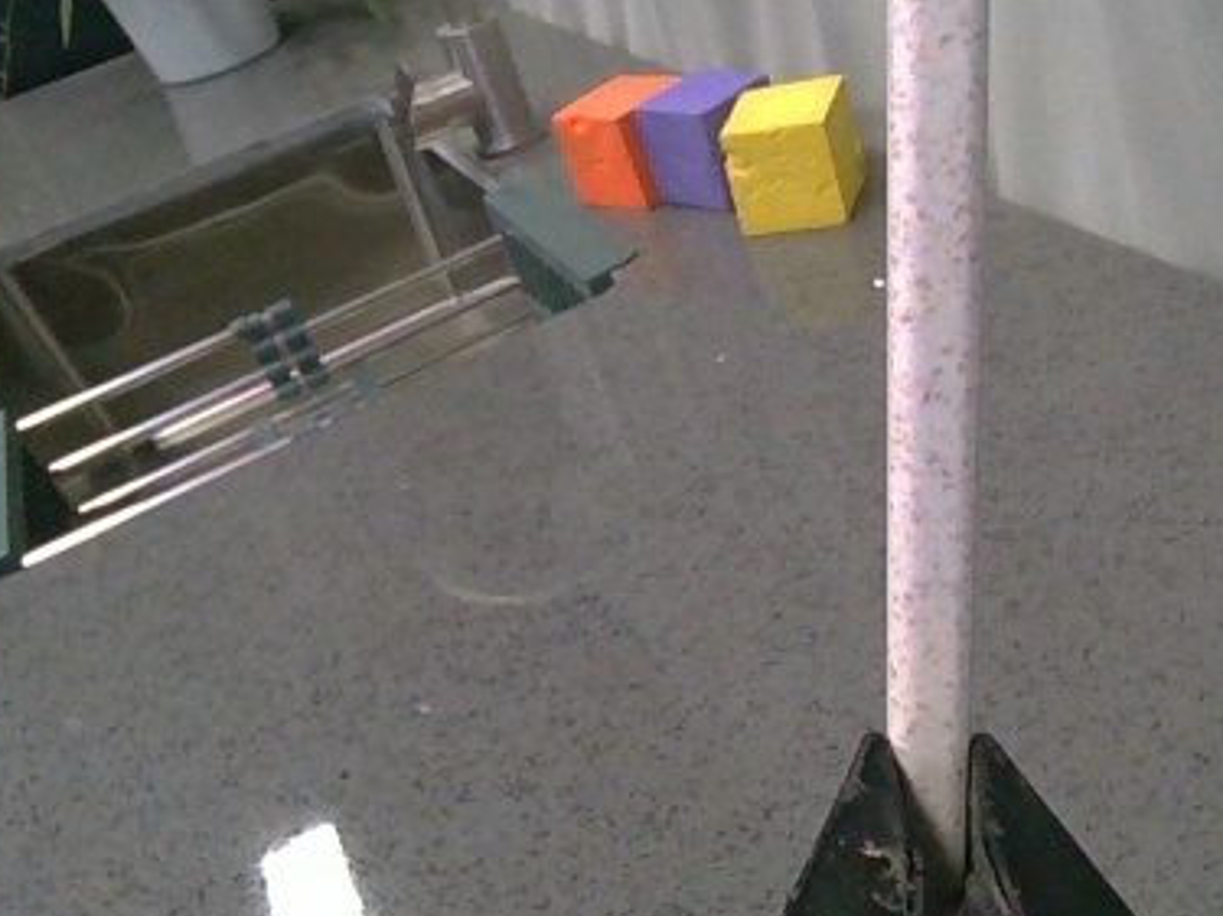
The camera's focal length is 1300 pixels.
Does the block at (790,138) fit in 3.8 cm of space side to side? Write 1 for yes and 0 for no. -> 0
distance camera the block at (790,138)
(in cm) Leave out the unit. -> 67.1
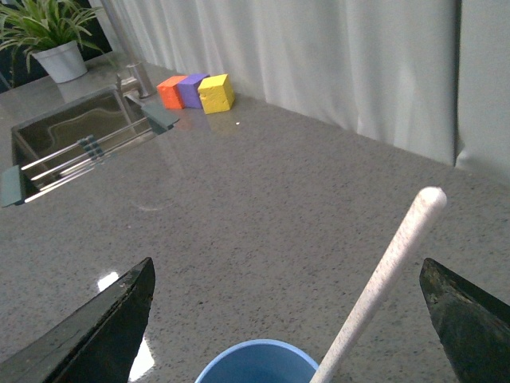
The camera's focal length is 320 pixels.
distance camera the block at (215,89)
(in cm) Leave out the unit. -> 66.7
